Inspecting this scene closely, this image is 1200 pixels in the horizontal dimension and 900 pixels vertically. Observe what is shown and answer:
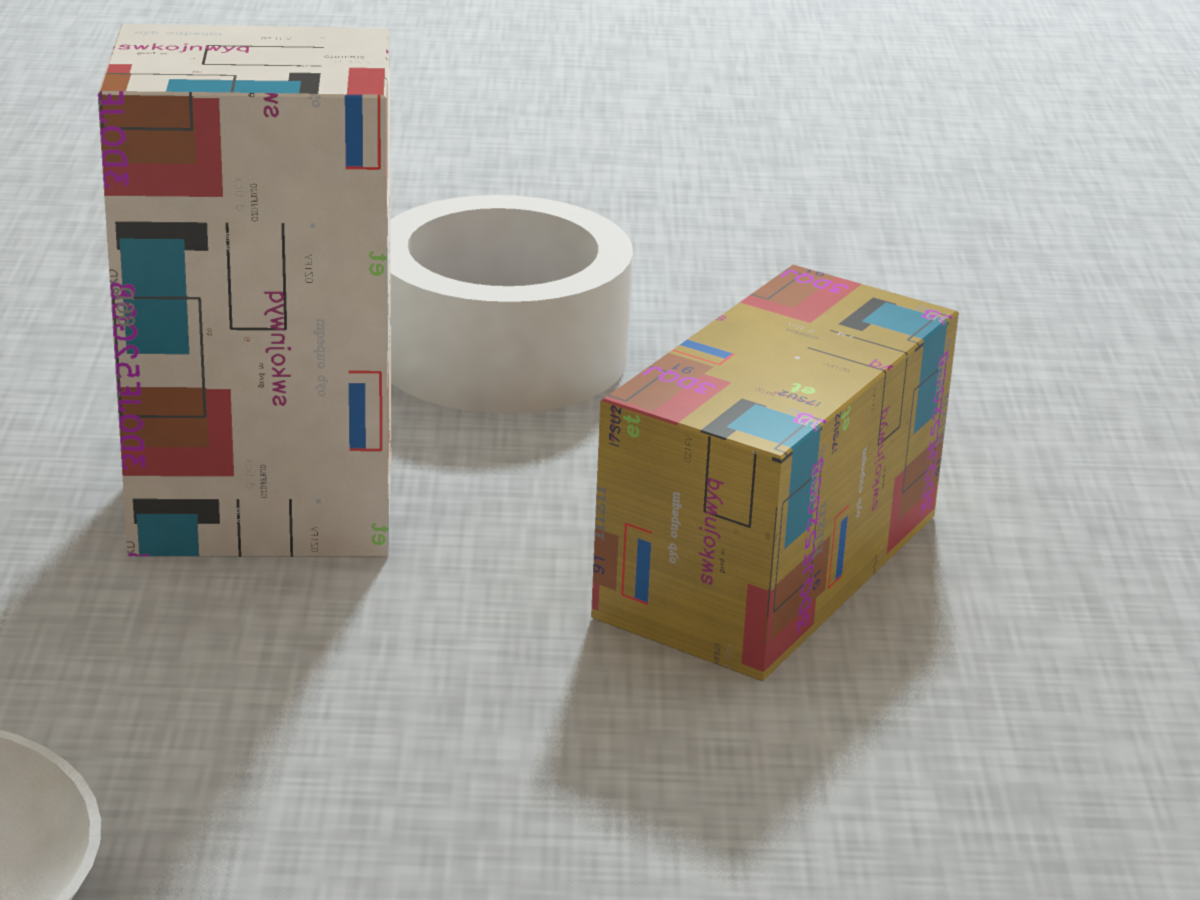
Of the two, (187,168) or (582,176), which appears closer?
(187,168)

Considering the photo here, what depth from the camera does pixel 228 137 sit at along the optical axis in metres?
0.772

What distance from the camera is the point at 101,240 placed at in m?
1.076

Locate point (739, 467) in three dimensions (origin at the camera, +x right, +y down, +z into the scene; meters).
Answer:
(0.044, 0.005, 0.761)

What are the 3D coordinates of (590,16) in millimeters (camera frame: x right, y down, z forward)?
(-5, -243, 1366)

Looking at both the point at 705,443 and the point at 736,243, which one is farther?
the point at 736,243

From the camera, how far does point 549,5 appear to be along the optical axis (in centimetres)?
138.0

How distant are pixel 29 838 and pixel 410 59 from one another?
68.4 centimetres

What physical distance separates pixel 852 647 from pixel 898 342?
104mm

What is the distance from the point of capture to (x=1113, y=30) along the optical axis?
54.29 inches

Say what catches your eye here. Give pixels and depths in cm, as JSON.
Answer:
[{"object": "box", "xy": [770, 467], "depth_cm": 75.5}]

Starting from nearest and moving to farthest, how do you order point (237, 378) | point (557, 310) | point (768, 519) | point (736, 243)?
point (768, 519)
point (237, 378)
point (557, 310)
point (736, 243)

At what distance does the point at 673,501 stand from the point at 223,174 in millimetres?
177

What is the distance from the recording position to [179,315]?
801 mm

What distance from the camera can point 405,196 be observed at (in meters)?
1.132

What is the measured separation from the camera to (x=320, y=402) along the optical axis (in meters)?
0.819

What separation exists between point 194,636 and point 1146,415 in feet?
1.292

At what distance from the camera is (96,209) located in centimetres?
110.5
